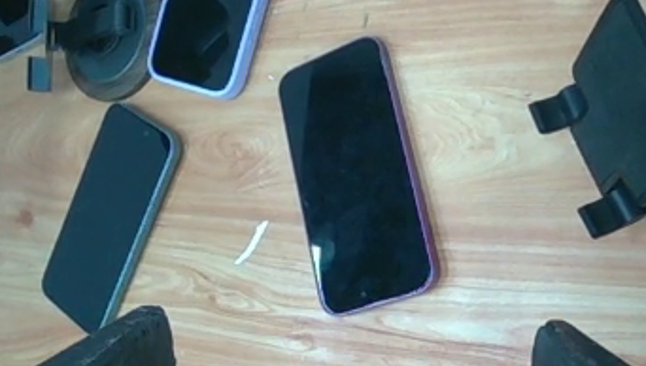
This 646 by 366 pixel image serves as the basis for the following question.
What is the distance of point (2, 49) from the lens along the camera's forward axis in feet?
2.044

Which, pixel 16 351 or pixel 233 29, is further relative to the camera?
pixel 16 351

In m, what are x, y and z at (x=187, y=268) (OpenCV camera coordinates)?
(-0.084, 0.055, 0.515)

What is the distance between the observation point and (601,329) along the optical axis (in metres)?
0.371

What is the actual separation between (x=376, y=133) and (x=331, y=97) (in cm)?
3.7

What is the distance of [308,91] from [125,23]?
15.3 centimetres

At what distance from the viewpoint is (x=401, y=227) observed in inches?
16.75

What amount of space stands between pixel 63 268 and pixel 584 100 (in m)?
0.378

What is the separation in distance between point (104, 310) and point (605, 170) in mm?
341

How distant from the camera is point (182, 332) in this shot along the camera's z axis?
0.512m

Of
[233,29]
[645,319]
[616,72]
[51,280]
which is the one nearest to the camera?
[616,72]

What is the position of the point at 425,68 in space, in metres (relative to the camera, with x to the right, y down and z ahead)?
(0.056, -0.061, 0.438)

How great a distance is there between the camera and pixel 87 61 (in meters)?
0.570

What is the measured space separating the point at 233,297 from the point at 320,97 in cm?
13.2

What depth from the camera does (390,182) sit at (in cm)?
43.2

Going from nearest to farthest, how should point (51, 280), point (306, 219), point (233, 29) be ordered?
point (306, 219) → point (233, 29) → point (51, 280)

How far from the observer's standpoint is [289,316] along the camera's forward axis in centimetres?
46.9

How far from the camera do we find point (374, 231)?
434 millimetres

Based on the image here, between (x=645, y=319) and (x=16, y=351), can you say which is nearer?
(x=645, y=319)

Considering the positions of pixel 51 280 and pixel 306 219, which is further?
pixel 51 280

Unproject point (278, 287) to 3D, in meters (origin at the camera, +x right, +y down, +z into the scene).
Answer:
(-0.025, 0.062, 0.475)

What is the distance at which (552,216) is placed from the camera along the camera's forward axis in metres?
0.391

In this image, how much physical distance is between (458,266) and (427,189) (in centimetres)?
4.5
